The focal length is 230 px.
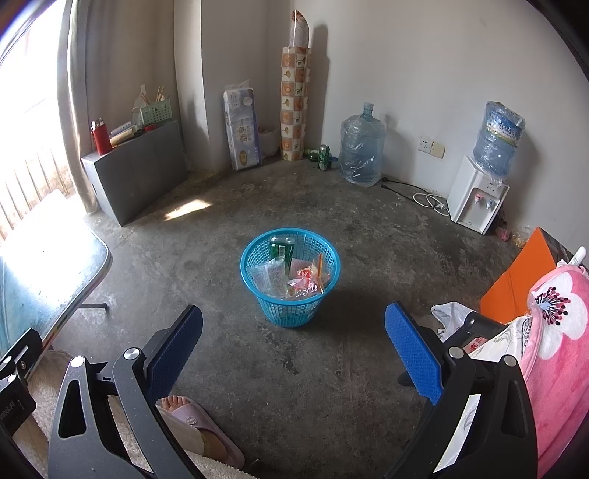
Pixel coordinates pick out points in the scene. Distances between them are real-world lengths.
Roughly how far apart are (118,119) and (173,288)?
1.104 m

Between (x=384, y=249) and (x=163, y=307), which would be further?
(x=384, y=249)

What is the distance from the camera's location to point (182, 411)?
42.1cm

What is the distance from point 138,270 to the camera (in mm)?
809

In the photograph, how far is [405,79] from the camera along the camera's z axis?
0.973 meters

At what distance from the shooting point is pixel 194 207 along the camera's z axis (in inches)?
43.95

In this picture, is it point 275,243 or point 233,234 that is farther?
point 233,234

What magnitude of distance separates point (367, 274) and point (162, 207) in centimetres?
110.1

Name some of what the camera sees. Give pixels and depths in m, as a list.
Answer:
- pale pink slipper (201, 416): 0.436 m

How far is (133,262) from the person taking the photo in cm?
83.6

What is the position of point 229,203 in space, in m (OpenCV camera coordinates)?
(-0.327, -0.210, 1.142)

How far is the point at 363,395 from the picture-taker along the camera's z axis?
518 mm

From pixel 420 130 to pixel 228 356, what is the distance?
4.993ft

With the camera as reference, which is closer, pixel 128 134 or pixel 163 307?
pixel 163 307

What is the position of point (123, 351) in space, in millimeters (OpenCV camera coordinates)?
(-583, 369, 556)

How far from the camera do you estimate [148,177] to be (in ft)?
3.472

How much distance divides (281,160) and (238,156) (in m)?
0.319

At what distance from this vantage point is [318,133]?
4.916 feet
